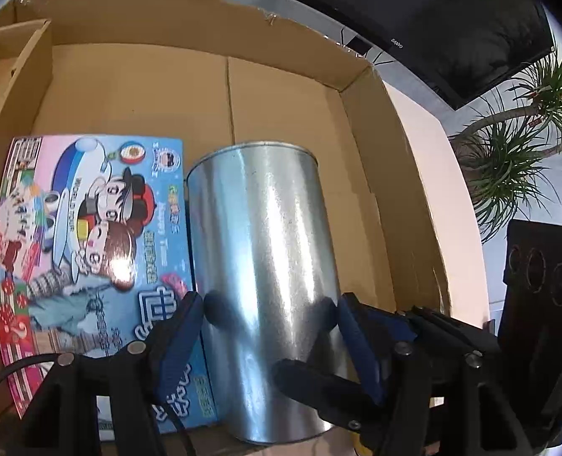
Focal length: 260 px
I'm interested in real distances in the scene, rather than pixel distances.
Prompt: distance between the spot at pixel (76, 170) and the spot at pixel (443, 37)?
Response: 0.959 meters

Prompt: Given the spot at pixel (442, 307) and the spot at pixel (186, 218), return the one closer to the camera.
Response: the spot at pixel (186, 218)

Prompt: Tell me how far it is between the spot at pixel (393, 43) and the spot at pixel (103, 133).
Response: 0.824 meters

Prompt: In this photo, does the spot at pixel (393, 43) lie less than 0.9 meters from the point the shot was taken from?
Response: yes

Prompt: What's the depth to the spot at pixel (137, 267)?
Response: 0.114 meters

